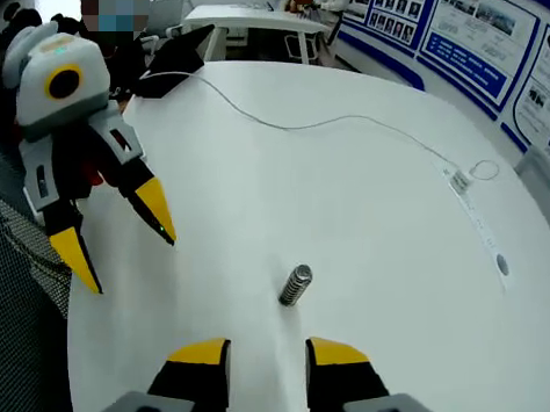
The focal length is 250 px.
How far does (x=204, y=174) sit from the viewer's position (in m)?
0.292

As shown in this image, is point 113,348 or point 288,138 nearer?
point 113,348

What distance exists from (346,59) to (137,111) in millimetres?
3868

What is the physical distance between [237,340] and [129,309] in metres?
0.101

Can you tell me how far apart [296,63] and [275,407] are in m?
2.444

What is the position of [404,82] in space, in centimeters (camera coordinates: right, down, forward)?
(149.9, -145.9, 231.4)

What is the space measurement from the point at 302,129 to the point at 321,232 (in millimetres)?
200

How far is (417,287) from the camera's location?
0.231m

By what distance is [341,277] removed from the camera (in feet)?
0.749

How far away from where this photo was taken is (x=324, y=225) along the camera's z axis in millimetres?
267

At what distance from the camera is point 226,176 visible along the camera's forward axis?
0.964 feet

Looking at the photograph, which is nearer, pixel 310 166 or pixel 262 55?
pixel 310 166

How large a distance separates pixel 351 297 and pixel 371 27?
12.047 ft

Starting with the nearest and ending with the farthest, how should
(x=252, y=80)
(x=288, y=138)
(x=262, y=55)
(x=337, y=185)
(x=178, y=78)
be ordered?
(x=337, y=185)
(x=288, y=138)
(x=178, y=78)
(x=252, y=80)
(x=262, y=55)

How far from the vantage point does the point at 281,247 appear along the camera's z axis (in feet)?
0.791

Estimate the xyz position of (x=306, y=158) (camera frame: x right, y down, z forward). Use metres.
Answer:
(0.045, -0.067, 0.339)

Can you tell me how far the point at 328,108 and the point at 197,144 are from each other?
0.276 metres

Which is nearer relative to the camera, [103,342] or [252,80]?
[103,342]

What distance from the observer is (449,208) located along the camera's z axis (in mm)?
330

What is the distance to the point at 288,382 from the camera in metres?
0.159

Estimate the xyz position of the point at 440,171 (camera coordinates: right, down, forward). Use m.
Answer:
(0.321, -0.074, 0.396)

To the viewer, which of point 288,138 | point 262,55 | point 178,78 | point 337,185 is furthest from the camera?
point 262,55

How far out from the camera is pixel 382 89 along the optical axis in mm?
629
